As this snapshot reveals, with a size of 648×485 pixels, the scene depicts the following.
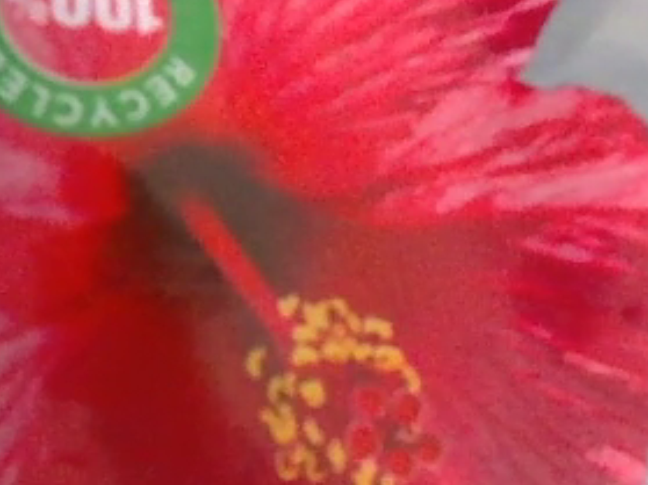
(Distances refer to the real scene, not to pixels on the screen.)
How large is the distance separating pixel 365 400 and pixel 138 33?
0.021 metres

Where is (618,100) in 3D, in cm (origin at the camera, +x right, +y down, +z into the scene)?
(1.7, -0.8, 5.3)

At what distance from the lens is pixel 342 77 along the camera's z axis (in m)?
0.047

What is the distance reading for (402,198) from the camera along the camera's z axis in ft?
0.157

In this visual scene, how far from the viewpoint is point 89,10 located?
0.044 meters

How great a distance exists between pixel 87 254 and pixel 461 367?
20 mm

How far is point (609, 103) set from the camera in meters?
0.052

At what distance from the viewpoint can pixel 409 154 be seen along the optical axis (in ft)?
0.158

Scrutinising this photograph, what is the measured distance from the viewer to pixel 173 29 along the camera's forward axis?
45mm

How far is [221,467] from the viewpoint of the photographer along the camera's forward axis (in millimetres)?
45

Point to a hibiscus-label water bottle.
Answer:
(317, 358)

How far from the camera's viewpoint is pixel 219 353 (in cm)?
4.6

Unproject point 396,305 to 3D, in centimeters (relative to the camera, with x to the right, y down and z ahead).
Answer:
(0.4, 0.3, 4.7)
